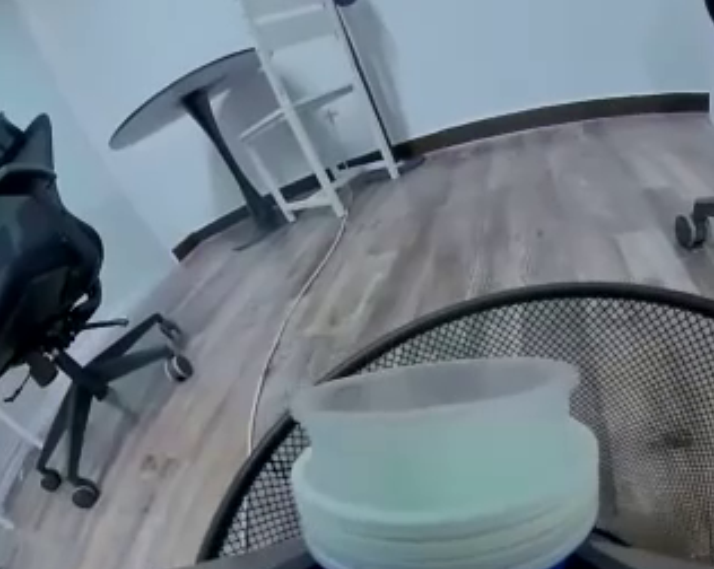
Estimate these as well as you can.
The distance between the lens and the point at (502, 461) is 0.047 meters.
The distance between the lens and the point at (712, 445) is 0.192 meters.
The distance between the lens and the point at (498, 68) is 1.370 meters.
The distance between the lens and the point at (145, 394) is 0.953 meters.
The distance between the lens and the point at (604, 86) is 1.213 meters.
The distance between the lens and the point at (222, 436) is 0.605 meters.
